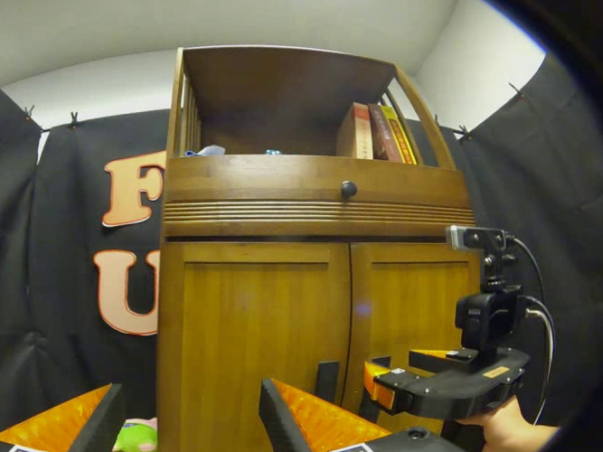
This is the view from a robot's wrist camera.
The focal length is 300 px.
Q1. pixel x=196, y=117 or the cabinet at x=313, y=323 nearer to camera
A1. The cabinet at x=313, y=323 is the nearer one.

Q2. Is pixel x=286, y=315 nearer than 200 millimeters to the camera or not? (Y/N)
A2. N

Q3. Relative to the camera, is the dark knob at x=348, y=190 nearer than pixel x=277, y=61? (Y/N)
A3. Y

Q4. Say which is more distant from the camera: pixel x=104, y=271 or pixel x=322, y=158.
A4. Farther: pixel x=104, y=271

